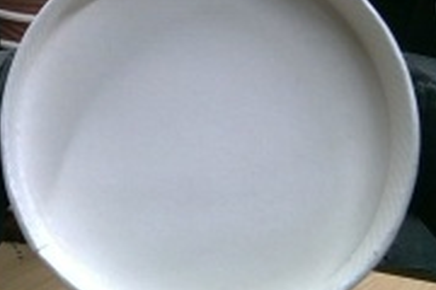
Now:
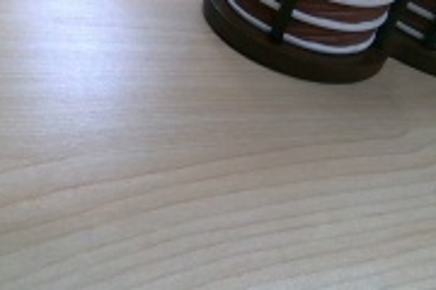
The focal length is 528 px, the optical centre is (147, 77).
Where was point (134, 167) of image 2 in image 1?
out of view
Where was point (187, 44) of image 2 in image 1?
out of view
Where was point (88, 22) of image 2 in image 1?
out of view
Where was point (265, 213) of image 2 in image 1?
out of view
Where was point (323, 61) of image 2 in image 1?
out of view
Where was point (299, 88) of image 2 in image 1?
out of view
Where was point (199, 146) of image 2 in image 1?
out of view
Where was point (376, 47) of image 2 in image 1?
out of view
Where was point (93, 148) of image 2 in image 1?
out of view
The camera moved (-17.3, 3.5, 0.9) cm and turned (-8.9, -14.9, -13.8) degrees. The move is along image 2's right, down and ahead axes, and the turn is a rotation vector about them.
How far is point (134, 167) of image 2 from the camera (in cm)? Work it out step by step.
Same point in image 1: out of view, so can't triangulate
Depth by eye ≈ 19.2 cm
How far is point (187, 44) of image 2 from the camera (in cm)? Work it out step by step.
Same point in image 1: out of view, so can't triangulate
Depth by eye ≈ 26.9 cm
